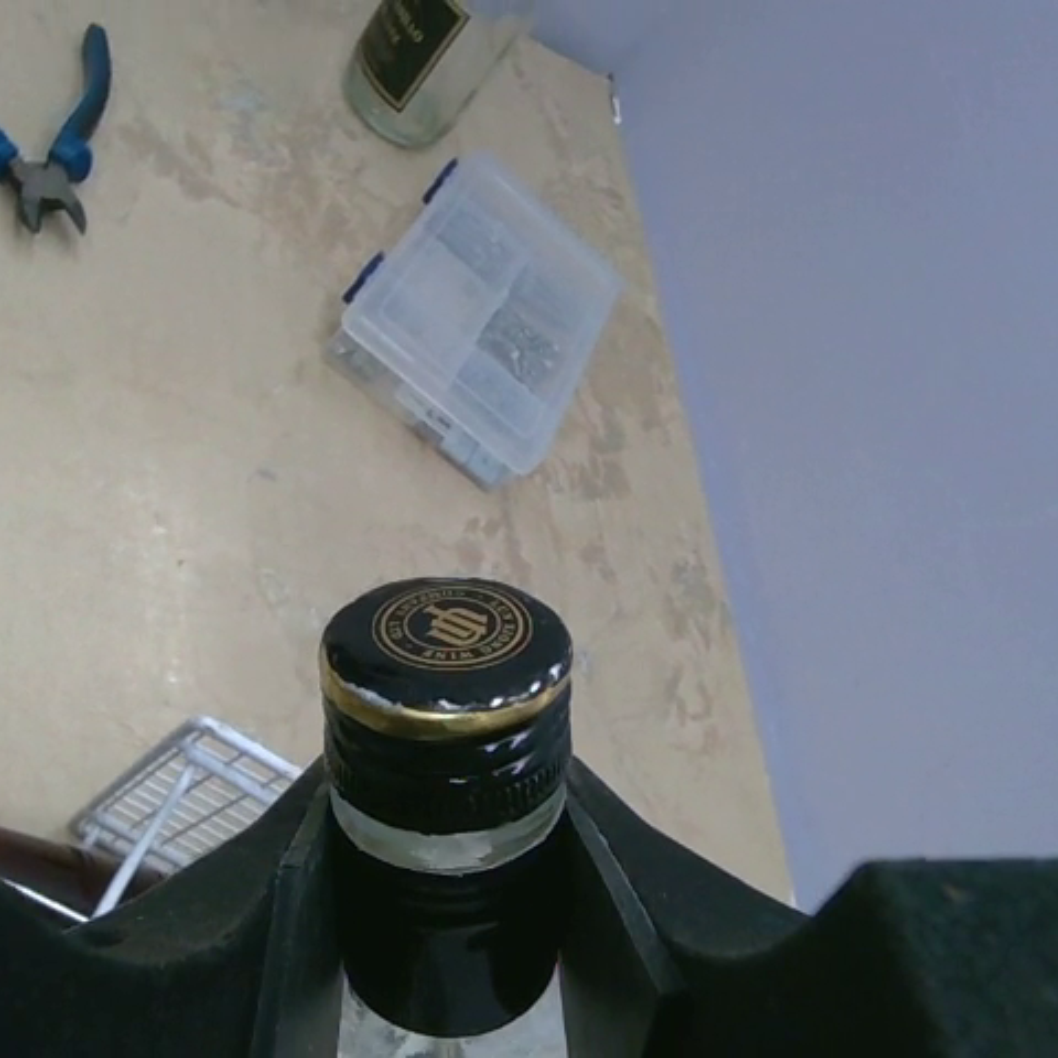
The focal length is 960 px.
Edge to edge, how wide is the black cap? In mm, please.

26

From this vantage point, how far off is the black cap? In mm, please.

106

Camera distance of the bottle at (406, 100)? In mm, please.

610

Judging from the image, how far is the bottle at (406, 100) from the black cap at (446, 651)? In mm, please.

584

